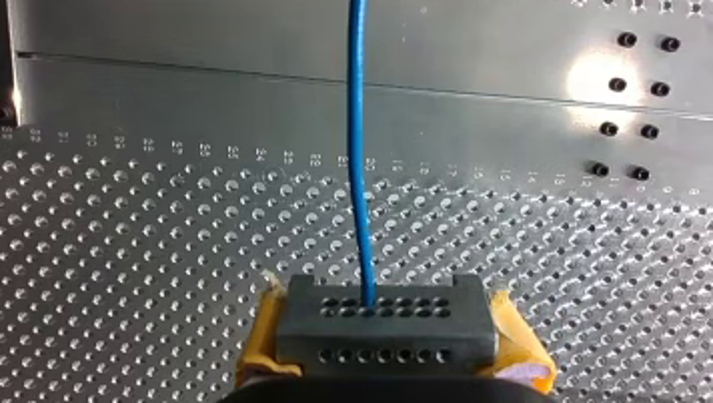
distance camera to the surface at <131, 219> (cm)	46
3D dist the surface at <699, 257> to the surface at <521, 217> (cm)	14
depth of the surface at <225, 55> (cm)	42
the surface at <655, 375> distance from lens (cm)	48
lens-to-surface at <521, 217> distance (cm)	45
